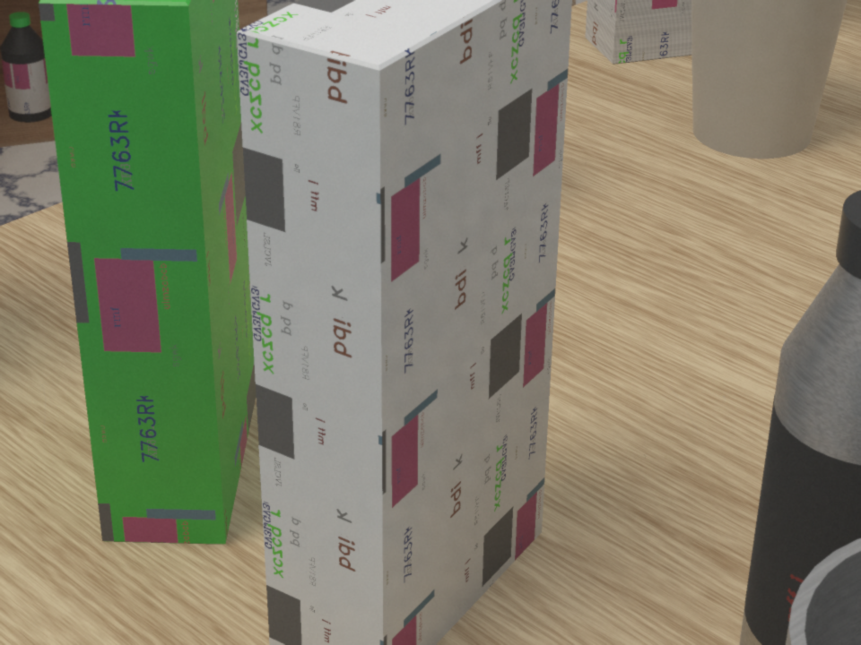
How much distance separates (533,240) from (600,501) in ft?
0.39

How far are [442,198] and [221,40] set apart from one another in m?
0.12

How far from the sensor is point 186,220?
45.8cm

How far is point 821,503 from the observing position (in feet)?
1.39

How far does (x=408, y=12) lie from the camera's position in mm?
390

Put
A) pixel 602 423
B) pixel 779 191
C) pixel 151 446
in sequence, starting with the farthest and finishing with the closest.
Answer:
1. pixel 779 191
2. pixel 602 423
3. pixel 151 446

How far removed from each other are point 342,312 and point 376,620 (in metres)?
0.09

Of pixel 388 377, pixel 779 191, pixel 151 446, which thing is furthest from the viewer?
pixel 779 191

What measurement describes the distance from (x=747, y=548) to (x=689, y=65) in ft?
1.28

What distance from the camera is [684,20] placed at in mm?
849

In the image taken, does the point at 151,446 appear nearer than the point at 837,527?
No

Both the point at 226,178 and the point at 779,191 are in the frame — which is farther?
the point at 779,191

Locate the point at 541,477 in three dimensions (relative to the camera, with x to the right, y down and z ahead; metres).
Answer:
(0.034, 0.048, 0.510)

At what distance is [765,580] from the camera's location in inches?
17.72

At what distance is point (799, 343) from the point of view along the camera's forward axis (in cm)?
41.9

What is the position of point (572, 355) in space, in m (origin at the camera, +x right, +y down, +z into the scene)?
(0.052, 0.012, 0.613)

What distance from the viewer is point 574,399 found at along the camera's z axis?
0.59 meters

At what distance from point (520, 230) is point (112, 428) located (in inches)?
5.52

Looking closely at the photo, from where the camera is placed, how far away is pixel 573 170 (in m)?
0.74

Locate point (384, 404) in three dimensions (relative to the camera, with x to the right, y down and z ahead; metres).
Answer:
(-0.011, 0.020, 0.409)

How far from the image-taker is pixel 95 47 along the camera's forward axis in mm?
432

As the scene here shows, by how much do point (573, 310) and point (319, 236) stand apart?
0.854 ft
